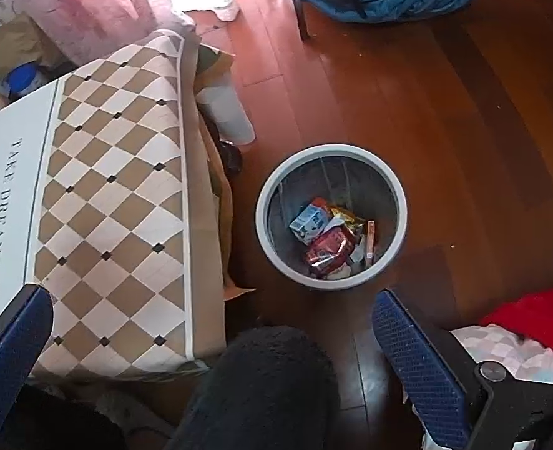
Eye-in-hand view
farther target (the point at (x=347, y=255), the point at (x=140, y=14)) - The point at (x=140, y=14)
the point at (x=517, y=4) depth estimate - 96.2cm
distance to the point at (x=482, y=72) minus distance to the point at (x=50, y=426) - 43.2cm
